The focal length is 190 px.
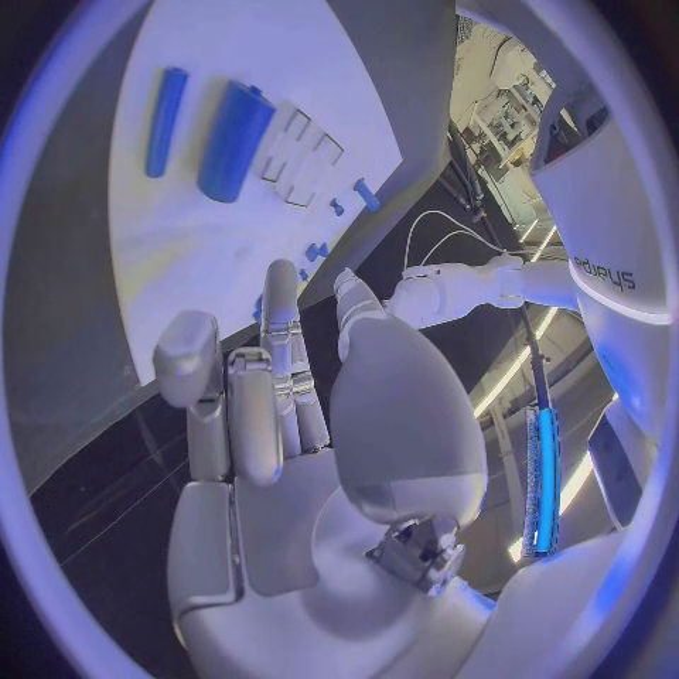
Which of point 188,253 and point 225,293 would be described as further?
point 225,293

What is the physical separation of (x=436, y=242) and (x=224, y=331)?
75.8 centimetres

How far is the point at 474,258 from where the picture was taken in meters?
0.606

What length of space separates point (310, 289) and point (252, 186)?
401mm

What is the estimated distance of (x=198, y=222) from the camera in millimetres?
129

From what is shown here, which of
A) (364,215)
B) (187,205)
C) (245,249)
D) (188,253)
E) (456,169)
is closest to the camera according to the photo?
(187,205)

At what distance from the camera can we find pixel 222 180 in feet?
0.302

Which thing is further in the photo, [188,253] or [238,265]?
[238,265]

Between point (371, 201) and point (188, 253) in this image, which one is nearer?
point (188, 253)

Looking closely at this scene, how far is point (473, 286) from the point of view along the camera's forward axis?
374mm

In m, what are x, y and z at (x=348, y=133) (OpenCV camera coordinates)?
(0.017, -0.183, 0.166)

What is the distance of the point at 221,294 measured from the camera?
0.236 metres

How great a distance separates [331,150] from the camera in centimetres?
15.0

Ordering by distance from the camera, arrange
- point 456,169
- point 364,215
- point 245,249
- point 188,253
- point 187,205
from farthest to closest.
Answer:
point 456,169 → point 364,215 → point 245,249 → point 188,253 → point 187,205

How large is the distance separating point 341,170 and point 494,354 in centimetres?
127.3

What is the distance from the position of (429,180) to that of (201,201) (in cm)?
68.2

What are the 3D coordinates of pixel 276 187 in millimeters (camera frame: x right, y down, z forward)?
(-53, -113, 152)

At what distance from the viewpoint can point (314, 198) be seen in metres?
0.223

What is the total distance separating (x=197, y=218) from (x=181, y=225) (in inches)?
0.56

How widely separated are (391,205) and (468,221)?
0.396 metres

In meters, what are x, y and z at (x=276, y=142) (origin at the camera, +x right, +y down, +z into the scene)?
(-0.044, -0.123, 0.115)

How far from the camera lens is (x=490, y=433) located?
181.3cm

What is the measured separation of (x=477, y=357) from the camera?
977mm
